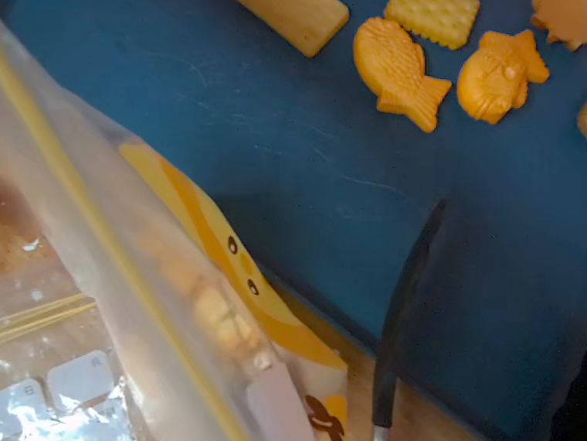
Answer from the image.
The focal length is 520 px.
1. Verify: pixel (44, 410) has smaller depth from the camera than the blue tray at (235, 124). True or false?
True
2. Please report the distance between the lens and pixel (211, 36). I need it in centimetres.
Approximately 29.7 cm.
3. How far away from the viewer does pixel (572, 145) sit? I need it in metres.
Roughly 0.278 m from the viewpoint.
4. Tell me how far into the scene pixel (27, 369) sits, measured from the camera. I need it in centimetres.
About 24.0 cm.
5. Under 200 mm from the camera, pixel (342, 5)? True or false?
False
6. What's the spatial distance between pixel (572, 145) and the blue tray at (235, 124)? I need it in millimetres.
I'd say 182 mm.
